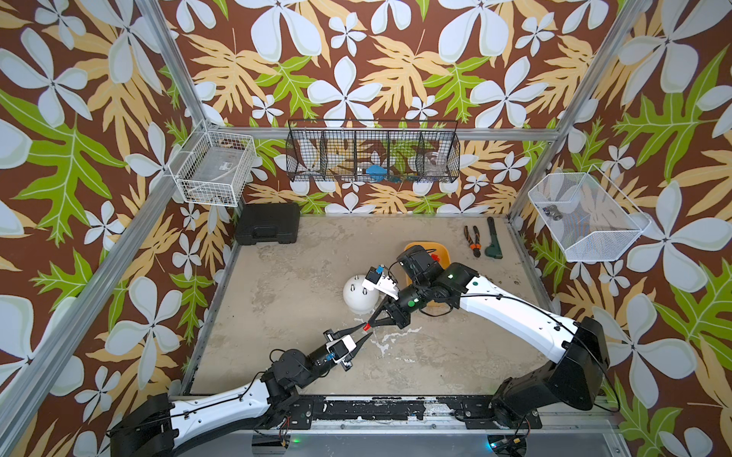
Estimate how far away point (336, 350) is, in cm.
57.2
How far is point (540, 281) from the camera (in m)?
1.082
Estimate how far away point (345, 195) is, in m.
1.194
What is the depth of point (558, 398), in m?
0.473
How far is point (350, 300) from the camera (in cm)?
88.3
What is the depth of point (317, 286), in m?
1.008
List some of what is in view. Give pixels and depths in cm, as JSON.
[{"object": "black plastic tool case", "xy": [271, 222], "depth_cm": 120.6}, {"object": "black base rail", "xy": [474, 412], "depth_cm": 75.6}, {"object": "orange handled pliers", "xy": [476, 247], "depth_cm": 110.7}, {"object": "green pipe wrench", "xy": [494, 250], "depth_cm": 110.2}, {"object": "white mesh basket", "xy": [566, 202], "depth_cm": 91.6}]
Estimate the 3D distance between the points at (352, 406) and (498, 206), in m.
0.990
